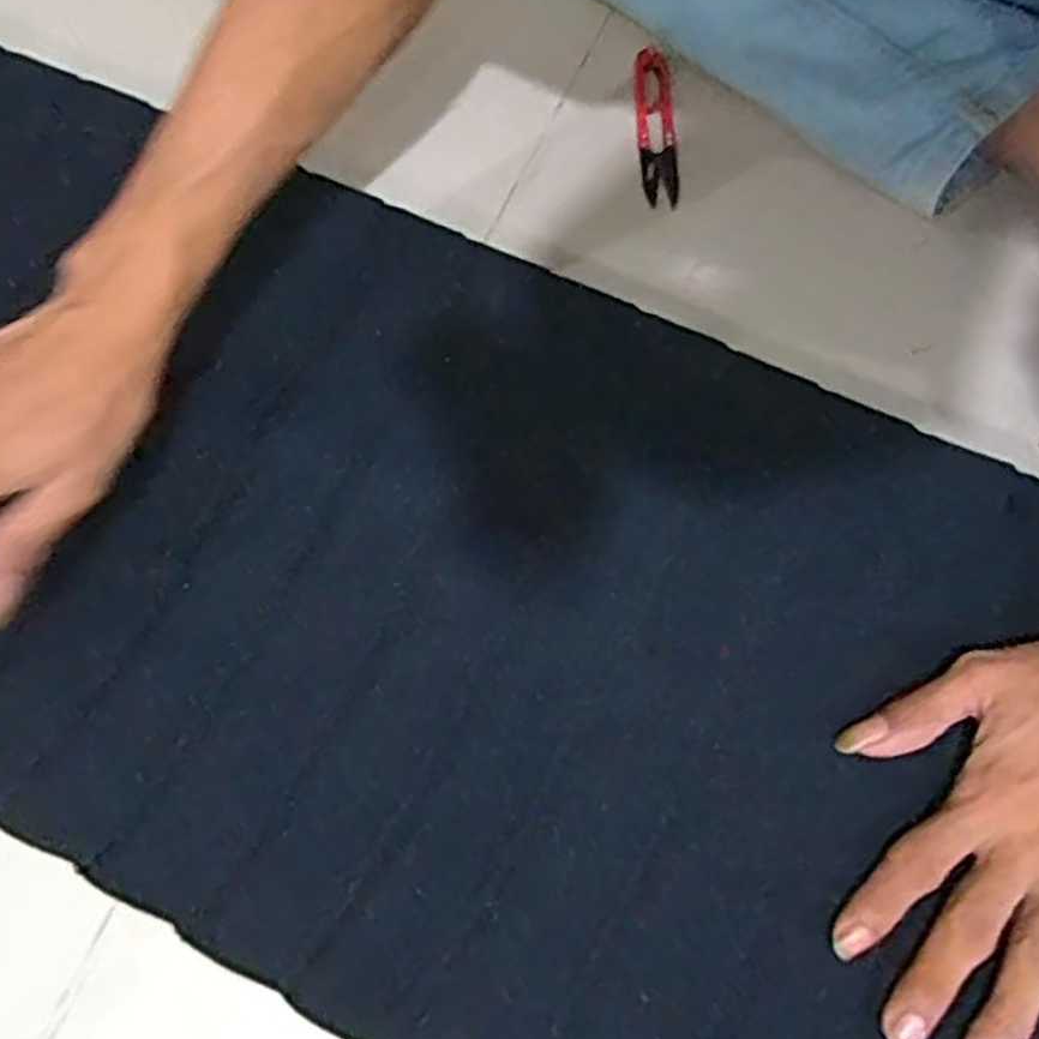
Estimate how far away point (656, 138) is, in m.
0.533
